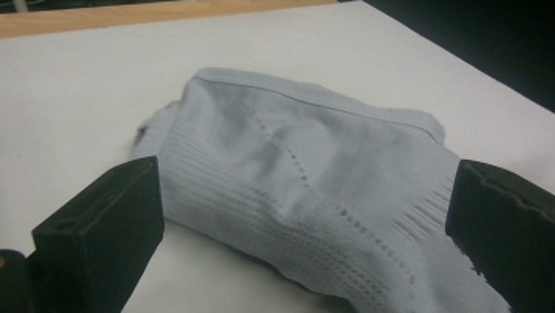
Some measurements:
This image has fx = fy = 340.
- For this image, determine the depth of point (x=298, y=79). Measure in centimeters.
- 35.3 cm
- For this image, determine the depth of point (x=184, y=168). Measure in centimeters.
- 19.7 cm
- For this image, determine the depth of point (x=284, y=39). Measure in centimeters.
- 41.1 cm
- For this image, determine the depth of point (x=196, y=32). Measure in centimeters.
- 38.3 cm
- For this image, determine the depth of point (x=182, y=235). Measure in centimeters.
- 20.1 cm
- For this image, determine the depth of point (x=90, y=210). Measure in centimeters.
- 6.7 cm
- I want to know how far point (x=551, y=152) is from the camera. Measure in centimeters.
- 34.5 cm
